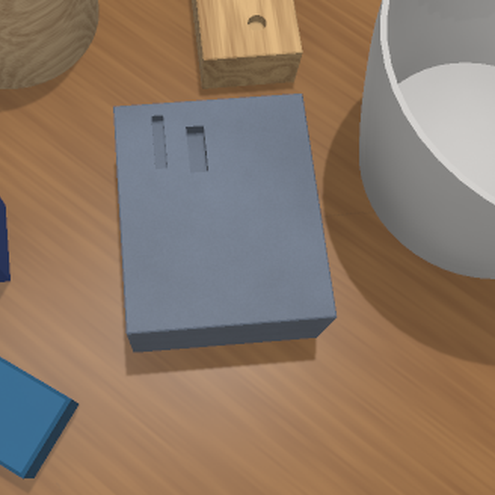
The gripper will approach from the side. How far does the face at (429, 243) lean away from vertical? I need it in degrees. 12
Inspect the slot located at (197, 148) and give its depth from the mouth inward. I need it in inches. 0.2
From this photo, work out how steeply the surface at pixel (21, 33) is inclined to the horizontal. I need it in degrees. 90
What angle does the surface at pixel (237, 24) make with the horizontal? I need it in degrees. 0
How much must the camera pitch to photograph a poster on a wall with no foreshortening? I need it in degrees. 70
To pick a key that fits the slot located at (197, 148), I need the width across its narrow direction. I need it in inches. 0.3
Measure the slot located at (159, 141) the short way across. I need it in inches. 0.2
